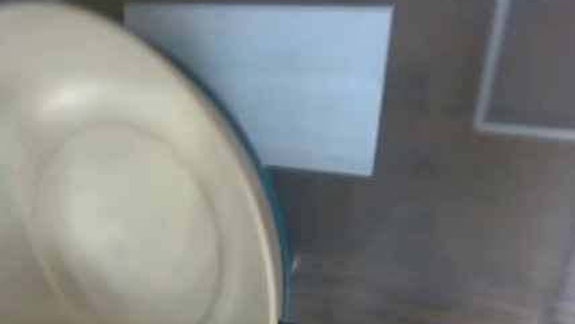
camera-to-point (325, 258) distance:
213mm.
point (110, 312) or point (245, 272) farther away:
Point (110, 312).
point (58, 41) z-depth:
178mm.
point (414, 110) camera depth:
196mm.
camera depth of point (63, 55):
185mm.
camera-to-point (122, 65) distance:
184mm.
